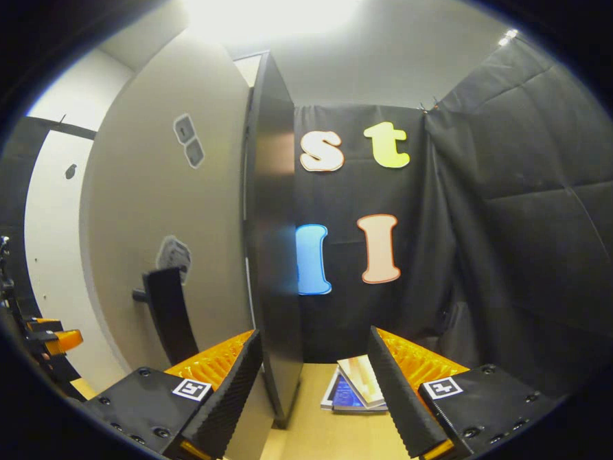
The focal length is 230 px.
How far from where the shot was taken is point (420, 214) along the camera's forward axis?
2.660 feet

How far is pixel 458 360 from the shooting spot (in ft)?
1.838

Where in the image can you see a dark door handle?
(167, 310)

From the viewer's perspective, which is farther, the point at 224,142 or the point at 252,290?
the point at 252,290

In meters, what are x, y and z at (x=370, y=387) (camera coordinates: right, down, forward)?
(0.173, 0.494, 0.437)

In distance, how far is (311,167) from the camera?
33.52 inches

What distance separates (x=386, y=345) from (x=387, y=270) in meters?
0.743

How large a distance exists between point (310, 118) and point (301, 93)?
0.779 ft

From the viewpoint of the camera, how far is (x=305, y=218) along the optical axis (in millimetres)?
815

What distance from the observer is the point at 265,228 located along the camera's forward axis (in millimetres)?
364

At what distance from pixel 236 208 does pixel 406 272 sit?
0.732m

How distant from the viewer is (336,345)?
0.762m

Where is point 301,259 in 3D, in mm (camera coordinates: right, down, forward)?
(-17, 118, 752)

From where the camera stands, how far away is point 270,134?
387mm

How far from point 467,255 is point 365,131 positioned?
0.733 meters

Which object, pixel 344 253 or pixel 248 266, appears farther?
pixel 344 253

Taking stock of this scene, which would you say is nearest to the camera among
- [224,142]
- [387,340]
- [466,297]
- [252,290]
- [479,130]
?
[387,340]

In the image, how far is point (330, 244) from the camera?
0.804 metres
